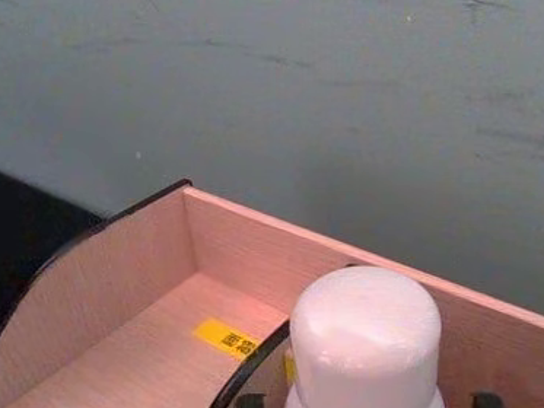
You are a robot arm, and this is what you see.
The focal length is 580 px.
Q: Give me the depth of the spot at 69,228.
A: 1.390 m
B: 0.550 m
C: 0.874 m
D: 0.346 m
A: B
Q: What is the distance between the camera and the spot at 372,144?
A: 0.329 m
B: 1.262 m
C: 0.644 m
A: A
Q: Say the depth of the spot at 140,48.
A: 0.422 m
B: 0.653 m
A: A
